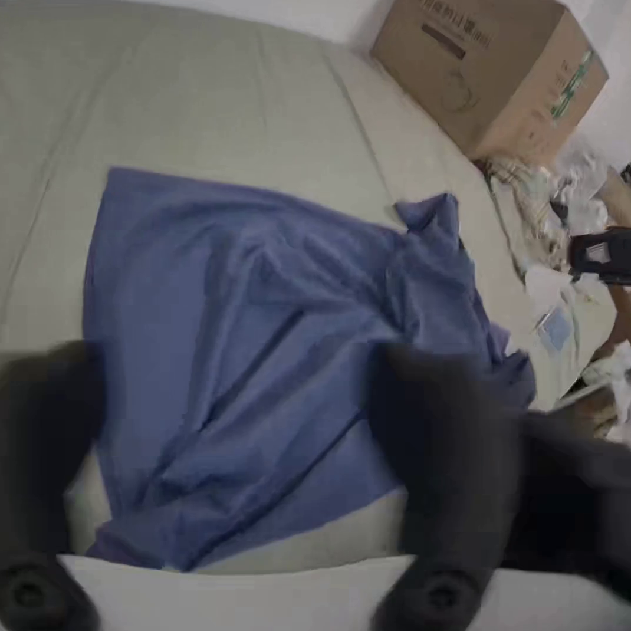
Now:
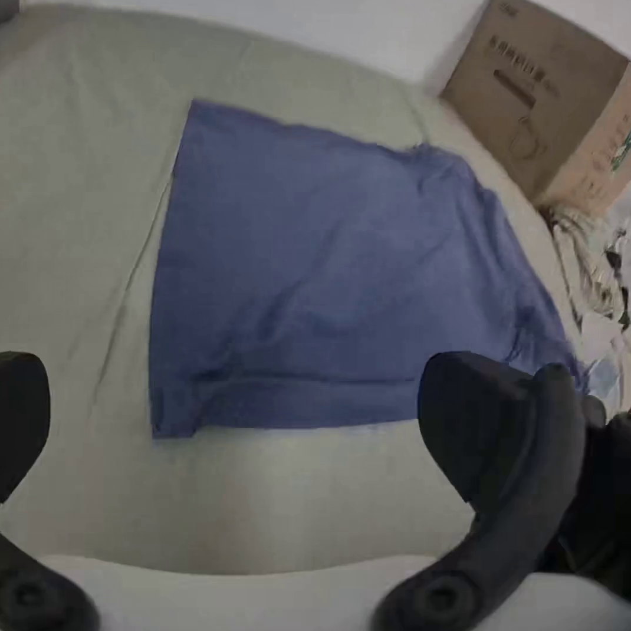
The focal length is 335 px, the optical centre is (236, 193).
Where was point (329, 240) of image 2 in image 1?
[225, 218]
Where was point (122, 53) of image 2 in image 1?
[24, 46]
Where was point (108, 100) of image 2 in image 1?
[4, 99]
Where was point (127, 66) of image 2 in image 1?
[27, 59]
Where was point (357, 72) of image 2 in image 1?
[275, 37]
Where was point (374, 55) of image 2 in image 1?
[295, 17]
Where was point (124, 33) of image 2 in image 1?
[29, 24]
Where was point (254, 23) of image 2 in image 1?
out of view
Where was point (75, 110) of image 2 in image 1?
out of view
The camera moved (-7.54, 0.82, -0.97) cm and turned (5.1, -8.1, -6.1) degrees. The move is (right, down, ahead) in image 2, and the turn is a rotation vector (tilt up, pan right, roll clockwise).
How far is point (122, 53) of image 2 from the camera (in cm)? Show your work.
Same point in image 1: (24, 46)
Lens distortion: too large to triangulate
Depth by eye ~ 63.6 cm
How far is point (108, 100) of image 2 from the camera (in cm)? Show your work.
Same point in image 1: (4, 99)
Lens distortion: too large to triangulate
Depth by eye ~ 49.6 cm
